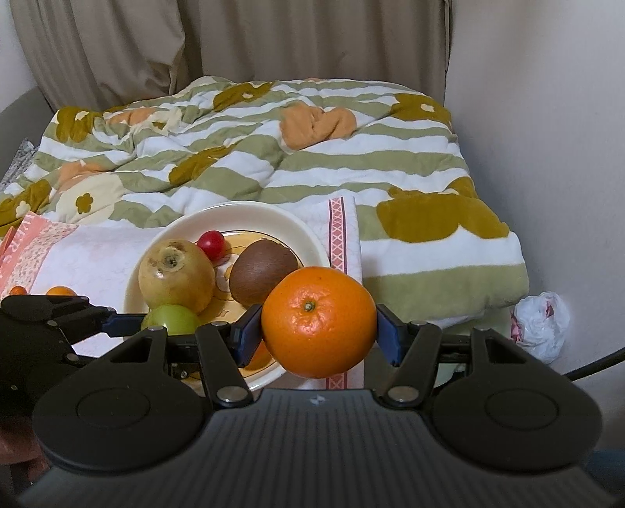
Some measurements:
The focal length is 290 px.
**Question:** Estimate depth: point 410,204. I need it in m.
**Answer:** around 0.471m

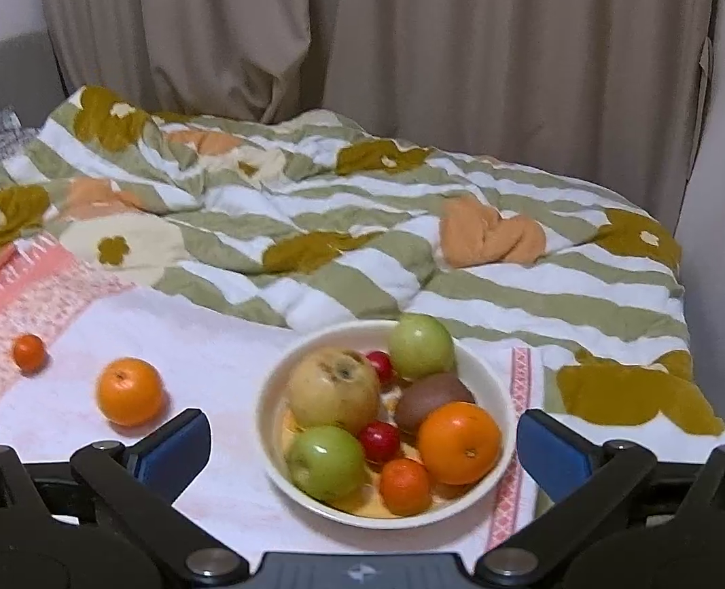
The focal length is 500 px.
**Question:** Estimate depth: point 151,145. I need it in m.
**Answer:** around 1.137m

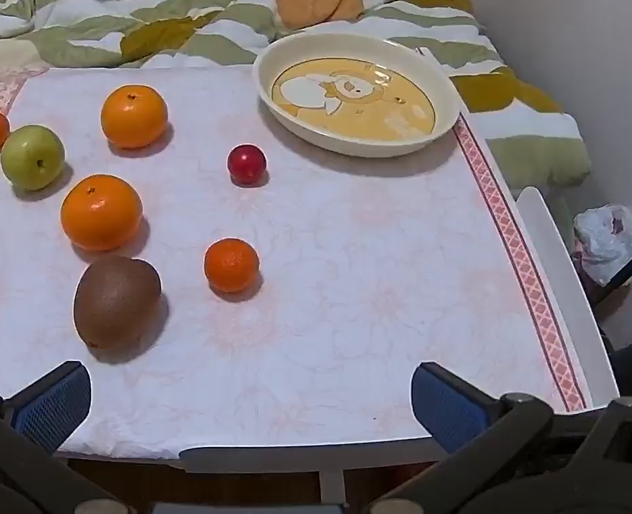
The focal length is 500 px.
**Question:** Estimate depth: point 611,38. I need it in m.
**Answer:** around 0.797m

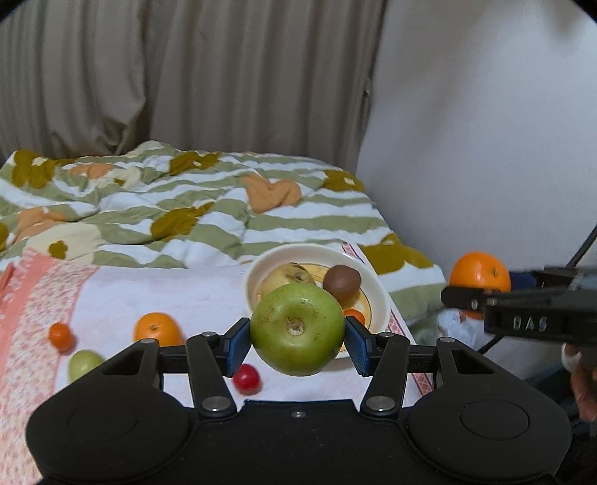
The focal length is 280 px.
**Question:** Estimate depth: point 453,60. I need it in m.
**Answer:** around 0.658m

